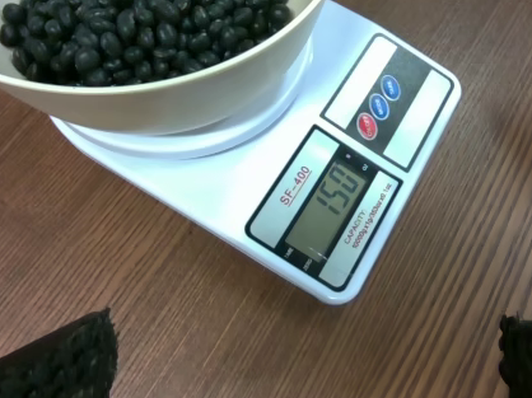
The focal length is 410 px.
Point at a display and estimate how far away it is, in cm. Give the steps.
Pixel: (321, 220)
Edges: (303, 253), (351, 169)
Size in the image = sqrt((351 - 303)**2 + (253 - 169)**2) = 97 px
Physical size ~ 5.0 cm
Depth = focal length * physical size / size in the image = 410 * 5.0 / 97 = 21.1 cm
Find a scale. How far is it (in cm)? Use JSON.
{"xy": [293, 177], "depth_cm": 20.8}
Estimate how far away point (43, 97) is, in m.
0.125
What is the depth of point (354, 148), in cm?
21.9
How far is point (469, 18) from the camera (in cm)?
28.1
